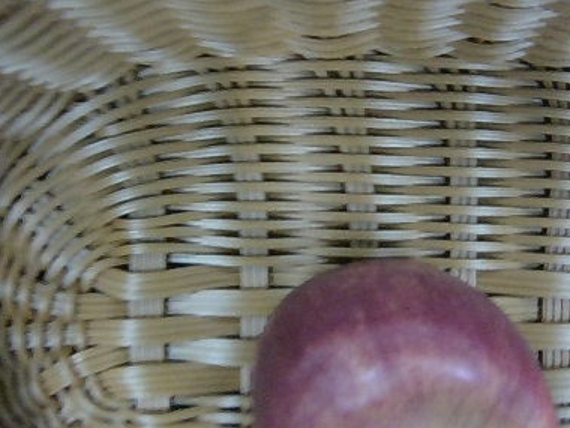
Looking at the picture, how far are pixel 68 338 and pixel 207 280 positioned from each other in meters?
0.047

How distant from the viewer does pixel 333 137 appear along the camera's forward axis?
211 millimetres

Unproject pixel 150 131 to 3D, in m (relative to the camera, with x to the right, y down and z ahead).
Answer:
(-0.040, -0.025, 0.210)

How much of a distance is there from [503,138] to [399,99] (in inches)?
1.35

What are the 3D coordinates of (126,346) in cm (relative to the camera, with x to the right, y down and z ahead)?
(-4.9, 4.1, 22.0)

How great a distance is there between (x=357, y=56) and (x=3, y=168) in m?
0.112

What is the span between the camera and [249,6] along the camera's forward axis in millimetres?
182

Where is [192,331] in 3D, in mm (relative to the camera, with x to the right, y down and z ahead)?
(-29, 37, 220)

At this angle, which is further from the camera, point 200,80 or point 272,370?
point 200,80

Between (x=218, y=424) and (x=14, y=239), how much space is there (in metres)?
0.086

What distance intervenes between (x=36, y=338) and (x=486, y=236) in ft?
0.474

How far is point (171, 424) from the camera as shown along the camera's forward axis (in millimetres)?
224

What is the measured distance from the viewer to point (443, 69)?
0.214 metres

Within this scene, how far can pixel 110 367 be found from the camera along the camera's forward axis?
222 millimetres

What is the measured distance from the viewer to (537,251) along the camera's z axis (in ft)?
0.721

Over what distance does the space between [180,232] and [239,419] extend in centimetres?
6.3

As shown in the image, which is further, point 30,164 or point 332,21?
point 30,164

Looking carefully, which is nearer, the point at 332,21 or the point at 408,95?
the point at 332,21

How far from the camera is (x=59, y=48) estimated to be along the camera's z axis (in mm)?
183

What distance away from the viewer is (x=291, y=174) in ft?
0.700

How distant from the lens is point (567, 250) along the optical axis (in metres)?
0.220
